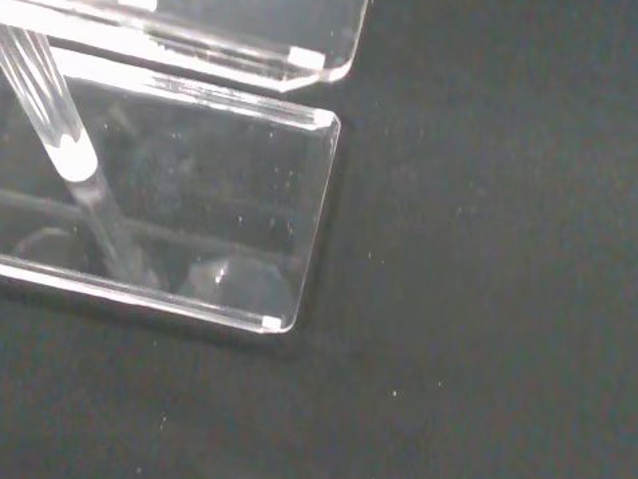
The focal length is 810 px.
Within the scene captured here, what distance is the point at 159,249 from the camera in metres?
0.319

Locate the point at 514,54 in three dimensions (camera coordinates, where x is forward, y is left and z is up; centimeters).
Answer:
(36.2, -8.6, 8.2)

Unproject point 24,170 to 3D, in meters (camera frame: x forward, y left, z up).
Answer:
(0.325, 0.118, 0.028)

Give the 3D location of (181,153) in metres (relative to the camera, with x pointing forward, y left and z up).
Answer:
(0.332, 0.056, 0.035)

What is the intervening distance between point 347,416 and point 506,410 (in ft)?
0.197

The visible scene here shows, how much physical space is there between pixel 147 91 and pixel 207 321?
0.102 m

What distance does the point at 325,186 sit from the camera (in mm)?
333

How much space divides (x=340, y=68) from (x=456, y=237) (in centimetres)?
19.1

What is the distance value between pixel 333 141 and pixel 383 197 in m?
0.032

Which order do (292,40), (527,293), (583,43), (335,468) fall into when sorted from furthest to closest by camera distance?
(583,43)
(527,293)
(335,468)
(292,40)

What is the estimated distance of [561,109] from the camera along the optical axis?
35.5 centimetres

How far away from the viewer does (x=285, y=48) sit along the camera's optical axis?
152mm

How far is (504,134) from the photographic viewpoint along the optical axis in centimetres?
34.9

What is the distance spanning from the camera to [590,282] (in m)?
0.330

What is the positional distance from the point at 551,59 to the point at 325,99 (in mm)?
103

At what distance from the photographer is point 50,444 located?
294 millimetres

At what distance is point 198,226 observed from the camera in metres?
0.323

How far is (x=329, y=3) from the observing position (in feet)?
0.508

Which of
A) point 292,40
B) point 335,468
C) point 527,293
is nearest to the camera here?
point 292,40

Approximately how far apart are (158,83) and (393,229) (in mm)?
116

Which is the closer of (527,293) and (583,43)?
(527,293)

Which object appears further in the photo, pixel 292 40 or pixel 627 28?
pixel 627 28
